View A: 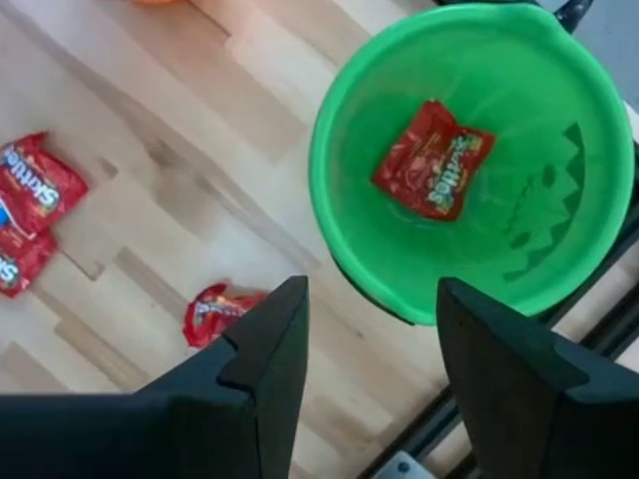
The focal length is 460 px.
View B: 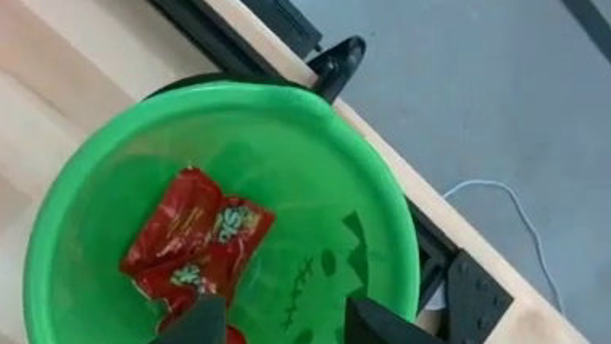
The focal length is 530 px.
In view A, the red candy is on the right.
